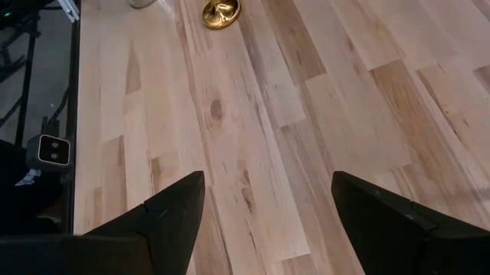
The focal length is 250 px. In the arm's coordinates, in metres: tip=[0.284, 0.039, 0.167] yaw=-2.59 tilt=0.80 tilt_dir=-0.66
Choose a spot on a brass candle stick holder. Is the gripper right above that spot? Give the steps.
Brass candle stick holder: at (217, 20)
Spot straight below the gripper: (318, 213)
Error right in the picture ~ -0.126 m
Error up in the picture ~ 0.299 m
Picture right, in the arm's axes = (cos(yaw), sin(yaw)) = (cos(-2.59), sin(-2.59)) = (-0.852, -0.524)
Picture up, in the arm's axes = (-sin(yaw), cos(yaw)) = (0.524, -0.852)
Move = error right * picture right + error up * picture up = -0.126 * (-0.852, -0.524) + 0.299 * (0.524, -0.852) = (0.264, -0.189) m
New position = tip + move = (0.284, 0.039) + (0.264, -0.189) = (0.548, -0.150) m
Length of the move = sqrt(0.264**2 + (-0.189)**2) = 0.325 m
Lined up (within 0.02 m)? 0.325 >= 0.02, so no
